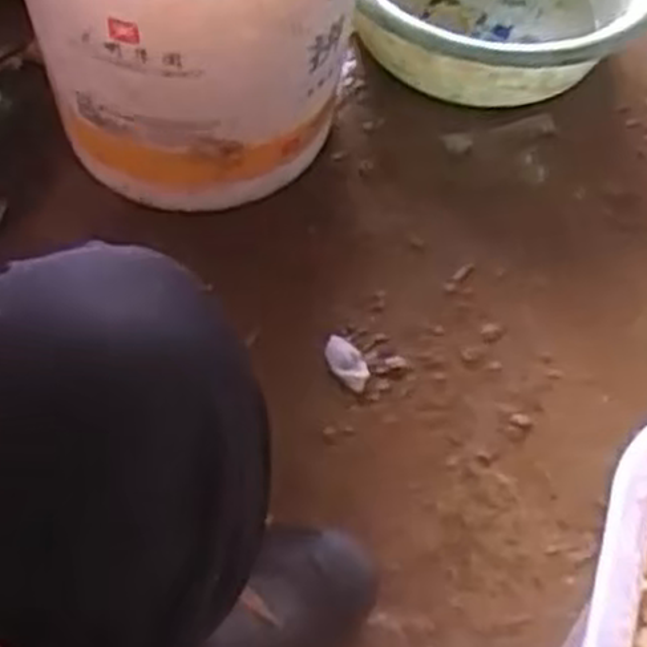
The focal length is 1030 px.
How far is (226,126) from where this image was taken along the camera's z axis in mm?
821

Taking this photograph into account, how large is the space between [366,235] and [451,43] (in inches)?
7.53

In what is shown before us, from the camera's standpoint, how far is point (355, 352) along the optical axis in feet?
2.849

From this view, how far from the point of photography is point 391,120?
3.251 feet

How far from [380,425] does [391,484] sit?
5.0 centimetres

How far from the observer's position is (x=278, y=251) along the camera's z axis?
0.918 m

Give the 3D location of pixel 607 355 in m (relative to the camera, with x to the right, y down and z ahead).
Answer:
(0.239, 0.024, 0.890)

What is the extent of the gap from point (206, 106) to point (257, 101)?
4.1 centimetres

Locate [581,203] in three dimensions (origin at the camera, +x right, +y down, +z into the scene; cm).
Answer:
(24.1, -11.4, 97.1)

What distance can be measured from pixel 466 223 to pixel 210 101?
11.17 inches

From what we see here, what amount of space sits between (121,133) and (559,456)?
1.465ft

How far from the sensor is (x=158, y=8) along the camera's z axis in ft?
2.177

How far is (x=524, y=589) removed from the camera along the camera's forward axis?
2.613 ft

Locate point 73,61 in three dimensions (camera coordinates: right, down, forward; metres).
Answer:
(-0.195, -0.204, 0.775)

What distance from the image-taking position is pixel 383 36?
0.951m

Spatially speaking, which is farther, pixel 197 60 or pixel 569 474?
pixel 569 474

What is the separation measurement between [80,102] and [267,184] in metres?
0.191

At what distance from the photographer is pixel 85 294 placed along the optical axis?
0.352m

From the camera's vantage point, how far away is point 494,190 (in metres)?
0.974
